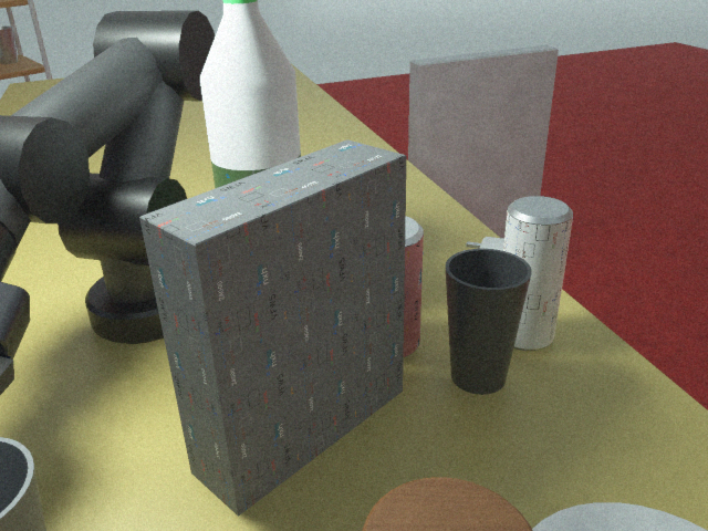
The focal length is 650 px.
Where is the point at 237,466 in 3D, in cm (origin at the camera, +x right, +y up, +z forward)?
(-7.7, -13.3, 42.6)

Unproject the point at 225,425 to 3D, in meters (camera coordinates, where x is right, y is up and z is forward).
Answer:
(-0.081, -0.100, 0.404)

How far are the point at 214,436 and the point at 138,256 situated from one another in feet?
0.748

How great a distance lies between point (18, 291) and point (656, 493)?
461 mm

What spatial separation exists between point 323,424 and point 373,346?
0.227 feet

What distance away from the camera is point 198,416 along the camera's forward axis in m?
0.427

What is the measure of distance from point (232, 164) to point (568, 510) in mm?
393

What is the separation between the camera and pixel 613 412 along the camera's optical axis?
532 millimetres

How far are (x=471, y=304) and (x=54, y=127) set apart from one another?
1.160ft

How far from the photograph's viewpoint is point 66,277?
0.743 m

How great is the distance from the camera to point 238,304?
0.379m

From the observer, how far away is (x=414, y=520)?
306 mm

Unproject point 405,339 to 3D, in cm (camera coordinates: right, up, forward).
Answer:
(4.5, -6.6, 58.1)

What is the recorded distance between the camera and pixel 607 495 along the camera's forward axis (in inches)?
18.08

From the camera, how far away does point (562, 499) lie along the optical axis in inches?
17.95

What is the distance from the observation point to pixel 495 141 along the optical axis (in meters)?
1.756

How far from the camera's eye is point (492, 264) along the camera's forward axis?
21.62 inches

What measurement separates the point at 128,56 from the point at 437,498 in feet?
1.553
